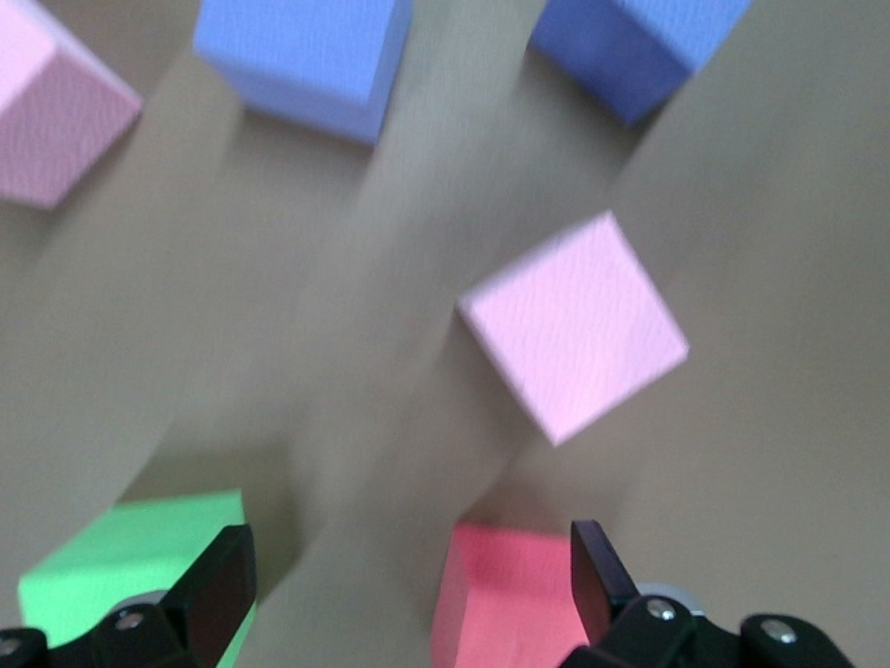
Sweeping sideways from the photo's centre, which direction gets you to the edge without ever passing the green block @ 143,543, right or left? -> Right.
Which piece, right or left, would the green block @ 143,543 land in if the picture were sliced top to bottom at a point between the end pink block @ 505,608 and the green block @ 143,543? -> Left.
